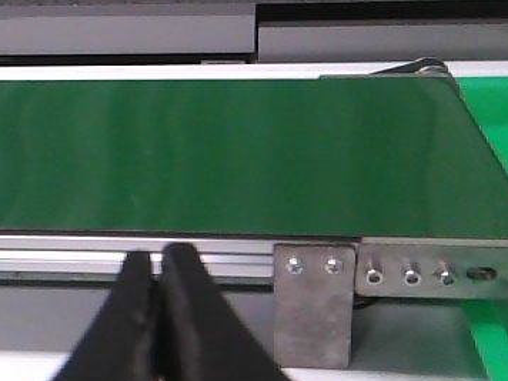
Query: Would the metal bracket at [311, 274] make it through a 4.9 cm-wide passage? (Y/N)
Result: Y
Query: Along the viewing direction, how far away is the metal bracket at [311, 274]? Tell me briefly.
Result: Looks like 29.4 cm.
